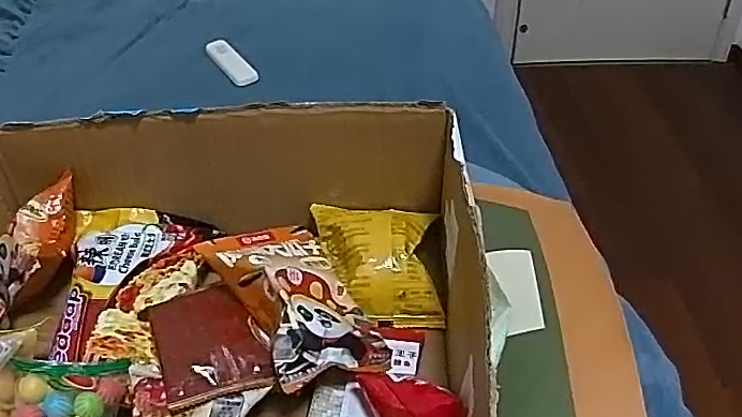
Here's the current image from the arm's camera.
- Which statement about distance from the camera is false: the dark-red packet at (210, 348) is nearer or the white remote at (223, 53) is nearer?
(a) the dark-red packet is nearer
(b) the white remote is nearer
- (b)
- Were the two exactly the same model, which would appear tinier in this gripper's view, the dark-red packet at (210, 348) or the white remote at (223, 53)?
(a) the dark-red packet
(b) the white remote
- (b)
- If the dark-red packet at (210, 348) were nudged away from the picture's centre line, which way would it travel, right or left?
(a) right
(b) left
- (b)
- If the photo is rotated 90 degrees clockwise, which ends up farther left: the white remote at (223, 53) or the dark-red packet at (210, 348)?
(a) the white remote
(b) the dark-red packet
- (b)
